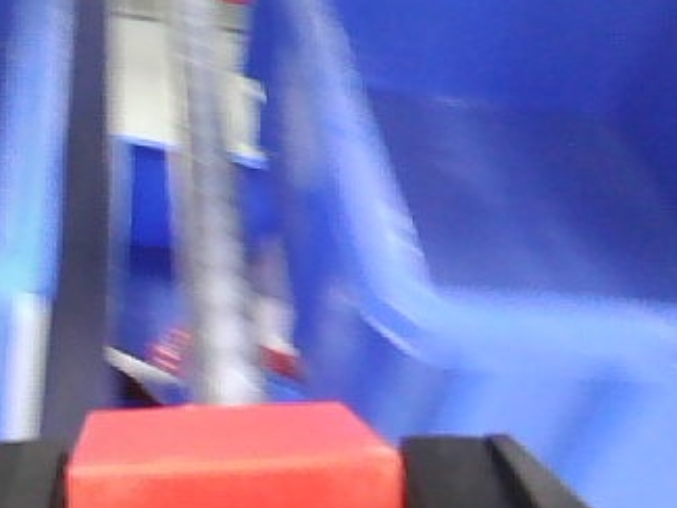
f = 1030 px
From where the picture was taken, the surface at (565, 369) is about 0.400 meters away.
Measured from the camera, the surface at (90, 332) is 0.535 meters away.
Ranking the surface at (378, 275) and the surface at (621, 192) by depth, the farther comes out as the surface at (621, 192).
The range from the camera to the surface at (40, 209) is 0.369 meters.
